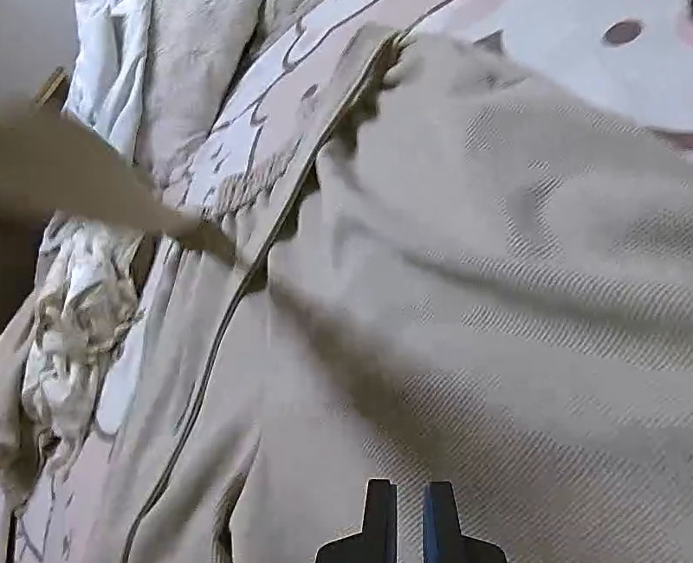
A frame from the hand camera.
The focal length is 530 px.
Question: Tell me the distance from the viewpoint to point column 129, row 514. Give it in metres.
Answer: 0.40

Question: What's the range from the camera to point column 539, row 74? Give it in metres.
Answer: 0.26

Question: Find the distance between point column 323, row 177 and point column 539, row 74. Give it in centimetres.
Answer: 18

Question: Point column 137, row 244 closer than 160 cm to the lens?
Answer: yep

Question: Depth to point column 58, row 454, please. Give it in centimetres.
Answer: 58

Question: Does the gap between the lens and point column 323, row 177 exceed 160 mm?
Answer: yep

